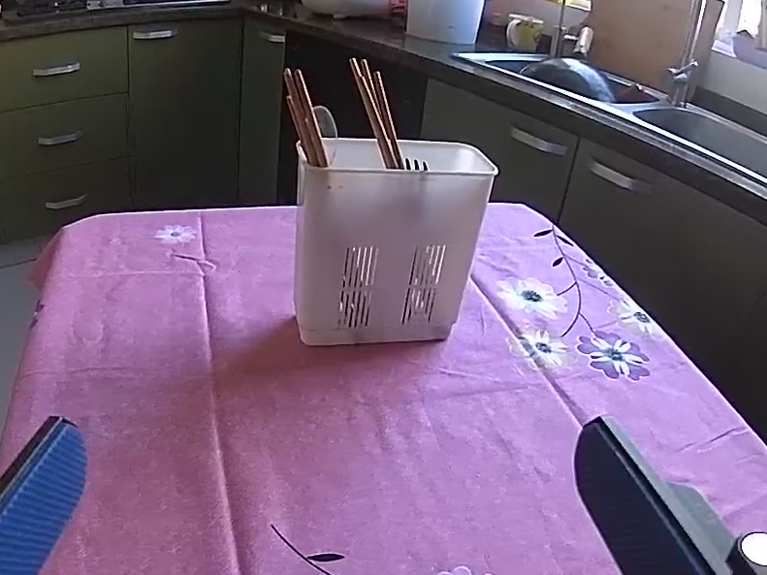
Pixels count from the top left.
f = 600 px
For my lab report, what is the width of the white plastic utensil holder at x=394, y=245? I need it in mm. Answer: 139
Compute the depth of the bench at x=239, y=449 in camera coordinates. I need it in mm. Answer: 385
